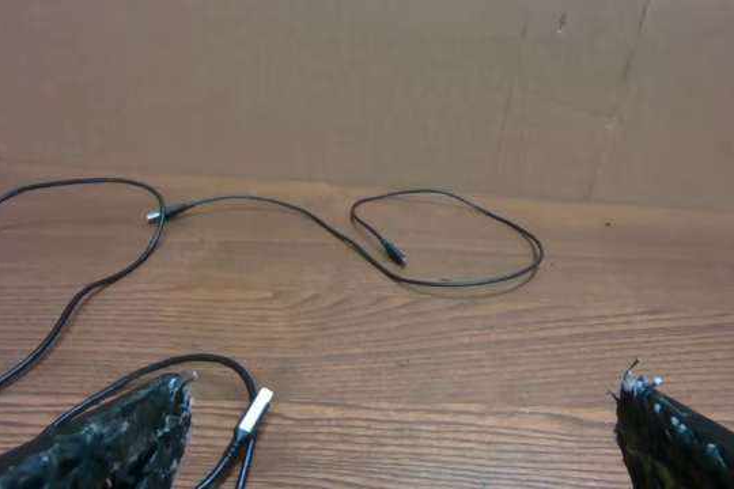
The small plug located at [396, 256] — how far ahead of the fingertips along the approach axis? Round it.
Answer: 33cm.
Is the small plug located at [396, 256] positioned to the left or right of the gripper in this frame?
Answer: Left.
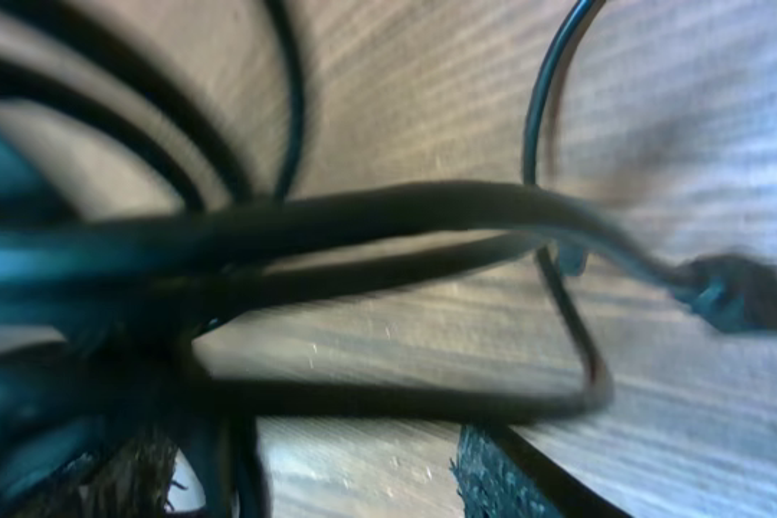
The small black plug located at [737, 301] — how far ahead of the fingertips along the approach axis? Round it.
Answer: 4cm.
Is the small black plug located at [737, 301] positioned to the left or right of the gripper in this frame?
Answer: Right.
